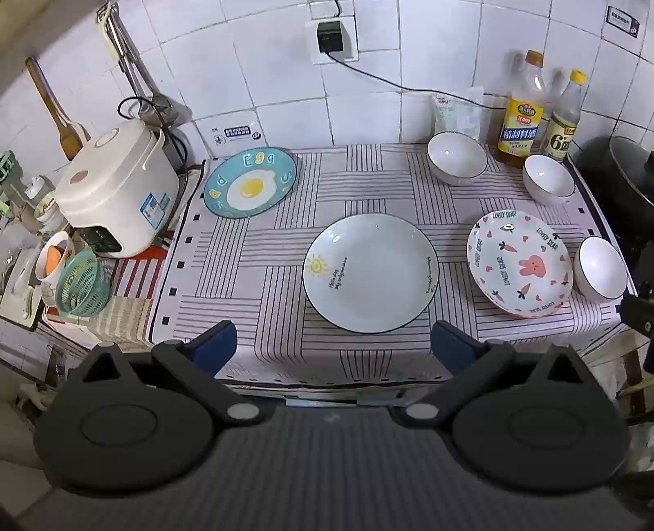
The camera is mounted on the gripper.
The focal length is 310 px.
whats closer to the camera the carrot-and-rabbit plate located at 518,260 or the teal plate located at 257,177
The carrot-and-rabbit plate
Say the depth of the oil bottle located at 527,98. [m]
0.438m
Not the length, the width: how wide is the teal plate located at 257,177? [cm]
20.2cm
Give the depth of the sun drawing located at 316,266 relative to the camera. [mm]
481mm
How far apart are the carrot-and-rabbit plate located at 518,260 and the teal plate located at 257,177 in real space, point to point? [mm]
541mm
